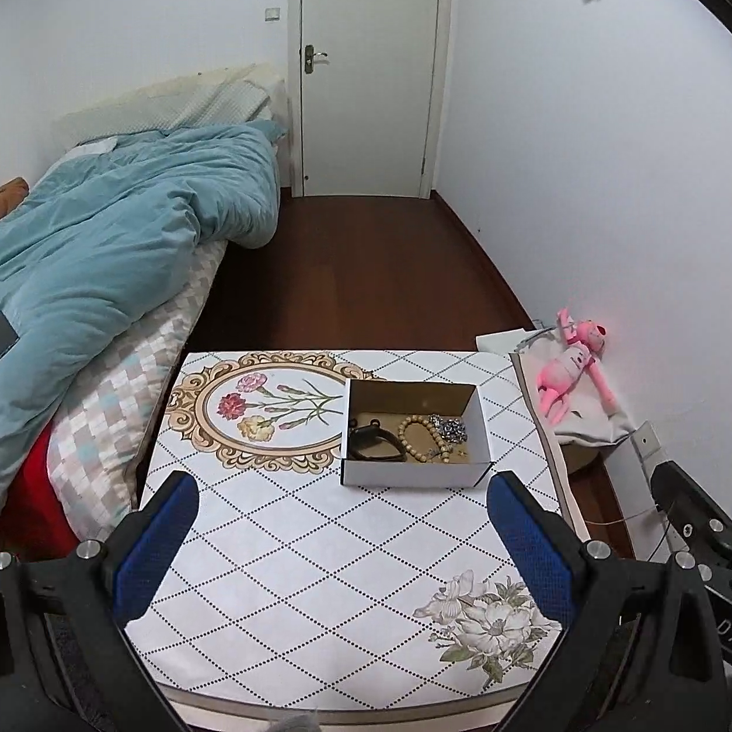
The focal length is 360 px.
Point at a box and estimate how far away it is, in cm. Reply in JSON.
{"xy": [368, 398], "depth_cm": 48.2}
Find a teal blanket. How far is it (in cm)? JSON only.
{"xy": [102, 240], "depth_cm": 52.3}
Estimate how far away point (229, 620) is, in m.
0.310
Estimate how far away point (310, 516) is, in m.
0.403
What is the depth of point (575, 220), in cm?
86.5
